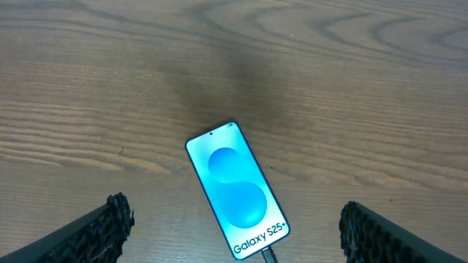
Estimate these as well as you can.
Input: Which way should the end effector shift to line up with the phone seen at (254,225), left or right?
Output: Right
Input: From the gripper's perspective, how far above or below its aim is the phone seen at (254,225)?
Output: Down: 15.1cm
